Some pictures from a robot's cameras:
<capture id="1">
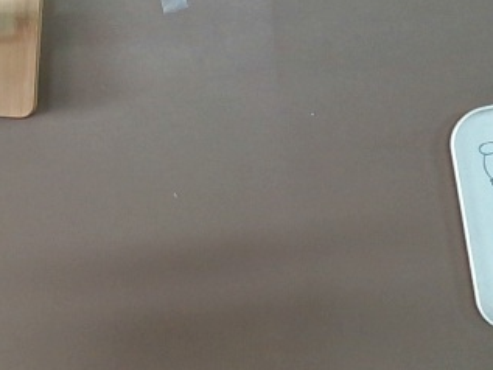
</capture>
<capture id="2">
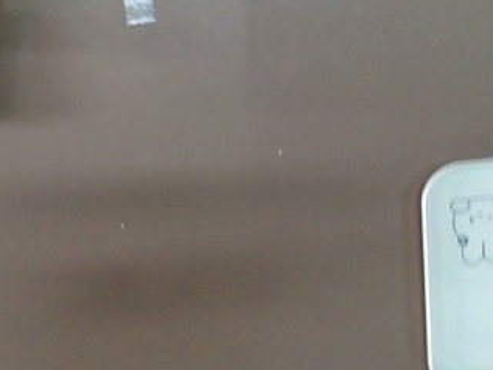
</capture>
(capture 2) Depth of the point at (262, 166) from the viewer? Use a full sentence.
The distance from the camera to the point at (262, 166) is 535 millimeters.

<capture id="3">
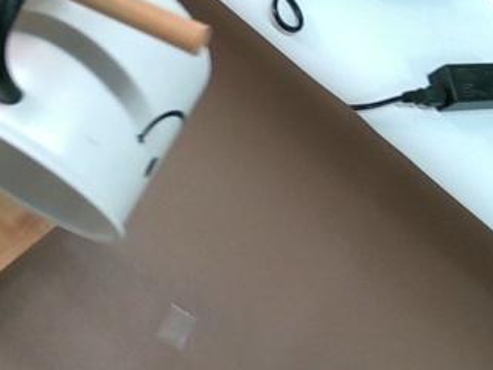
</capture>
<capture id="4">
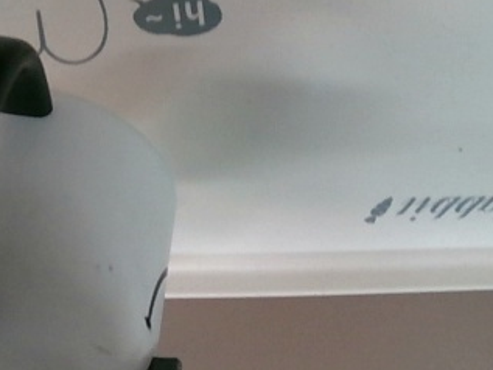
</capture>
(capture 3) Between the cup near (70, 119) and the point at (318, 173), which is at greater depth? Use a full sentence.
Comparing how far the cup near (70, 119) and the point at (318, 173) are from the camera, the farther is the point at (318, 173).

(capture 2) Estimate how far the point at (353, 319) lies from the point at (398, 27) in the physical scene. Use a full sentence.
The segment joining the point at (398, 27) and the point at (353, 319) has a length of 264 millimeters.

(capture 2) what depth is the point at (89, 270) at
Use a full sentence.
The distance between the lens and the point at (89, 270) is 532 millimeters.

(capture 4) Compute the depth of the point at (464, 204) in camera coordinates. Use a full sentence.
The scene depth at the point at (464, 204) is 274 millimeters.

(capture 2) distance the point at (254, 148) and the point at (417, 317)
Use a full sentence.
The distance of the point at (254, 148) from the point at (417, 317) is about 220 millimeters.

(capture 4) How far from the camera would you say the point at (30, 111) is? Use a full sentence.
The camera is separated from the point at (30, 111) by 145 millimeters.

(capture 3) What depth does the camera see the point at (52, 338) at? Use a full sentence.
The distance between the camera and the point at (52, 338) comes out to 446 millimeters.

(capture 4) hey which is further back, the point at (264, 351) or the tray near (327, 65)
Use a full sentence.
Depth comparison of the point at (264, 351) and the tray near (327, 65): the farther is the point at (264, 351).

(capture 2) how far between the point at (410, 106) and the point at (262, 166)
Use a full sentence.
The direct distance between the point at (410, 106) and the point at (262, 166) works out to 139 millimeters.

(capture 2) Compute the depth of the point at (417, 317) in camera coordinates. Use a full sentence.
The photo places the point at (417, 317) at a depth of 580 millimeters.

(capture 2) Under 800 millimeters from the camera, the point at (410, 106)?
yep

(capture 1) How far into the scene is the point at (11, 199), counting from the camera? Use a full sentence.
Looking through the camera, the point at (11, 199) is about 580 millimeters away.

